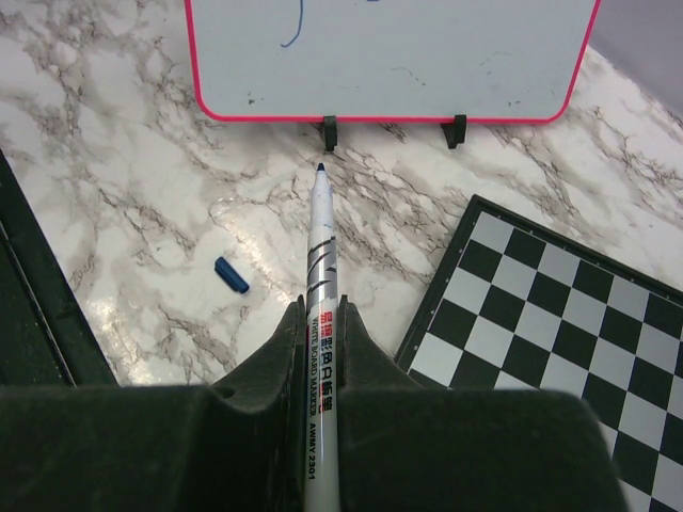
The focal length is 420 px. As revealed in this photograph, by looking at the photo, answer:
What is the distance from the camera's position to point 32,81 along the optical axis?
48.9cm

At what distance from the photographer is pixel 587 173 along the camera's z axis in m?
0.484

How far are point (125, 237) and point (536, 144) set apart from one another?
470 mm

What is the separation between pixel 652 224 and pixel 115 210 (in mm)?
580

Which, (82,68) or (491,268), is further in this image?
(82,68)

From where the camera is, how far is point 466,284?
1.299 feet

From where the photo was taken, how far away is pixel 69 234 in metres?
0.415

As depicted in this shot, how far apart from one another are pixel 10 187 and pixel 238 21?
295mm

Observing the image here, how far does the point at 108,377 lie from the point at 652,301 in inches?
20.14

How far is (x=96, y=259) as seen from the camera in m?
0.406

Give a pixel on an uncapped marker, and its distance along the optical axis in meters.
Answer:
(321,245), 0.143 meters

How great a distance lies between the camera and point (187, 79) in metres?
0.504

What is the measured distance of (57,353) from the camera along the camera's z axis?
374mm

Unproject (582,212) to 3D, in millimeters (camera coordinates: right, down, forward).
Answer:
(264, -51, 461)

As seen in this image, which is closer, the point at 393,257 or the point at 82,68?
the point at 393,257

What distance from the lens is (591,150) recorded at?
0.498 meters

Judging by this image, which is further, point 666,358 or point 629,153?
point 629,153

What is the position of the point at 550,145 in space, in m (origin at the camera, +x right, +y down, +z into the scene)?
(0.246, -0.135, 0.498)
